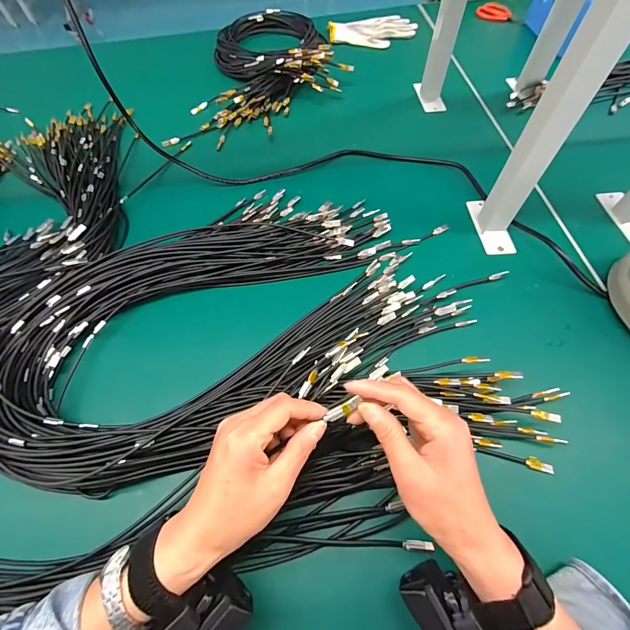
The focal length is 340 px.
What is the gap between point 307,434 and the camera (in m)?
0.254

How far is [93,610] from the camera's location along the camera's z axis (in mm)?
231

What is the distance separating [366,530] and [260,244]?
0.340 meters

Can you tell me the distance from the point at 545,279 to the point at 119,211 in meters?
0.612

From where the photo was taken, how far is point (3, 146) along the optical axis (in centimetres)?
60.8

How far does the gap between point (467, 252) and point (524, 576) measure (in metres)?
0.346

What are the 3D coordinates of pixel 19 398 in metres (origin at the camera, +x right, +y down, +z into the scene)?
(-0.309, 0.087, 0.349)

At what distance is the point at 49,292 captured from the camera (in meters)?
0.424

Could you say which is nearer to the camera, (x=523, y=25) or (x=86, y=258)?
(x=86, y=258)

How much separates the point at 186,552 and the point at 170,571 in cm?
1.4

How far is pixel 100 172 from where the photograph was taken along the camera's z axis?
1.799ft

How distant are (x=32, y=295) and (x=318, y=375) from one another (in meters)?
0.383

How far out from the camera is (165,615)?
233mm

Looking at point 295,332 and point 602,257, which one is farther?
point 602,257

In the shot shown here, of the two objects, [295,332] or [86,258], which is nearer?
[295,332]

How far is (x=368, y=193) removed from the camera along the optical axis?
52.6 cm

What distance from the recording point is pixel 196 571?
225mm

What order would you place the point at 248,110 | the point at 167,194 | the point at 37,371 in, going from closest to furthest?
the point at 37,371 → the point at 167,194 → the point at 248,110

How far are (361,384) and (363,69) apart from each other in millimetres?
689

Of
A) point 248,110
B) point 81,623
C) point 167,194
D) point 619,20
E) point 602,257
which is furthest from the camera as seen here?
point 248,110

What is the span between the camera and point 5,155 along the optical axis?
0.599 metres

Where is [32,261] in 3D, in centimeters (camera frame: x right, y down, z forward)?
(-37.9, -7.3, 43.8)

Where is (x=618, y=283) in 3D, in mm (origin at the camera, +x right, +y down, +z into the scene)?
(352, -38, 402)
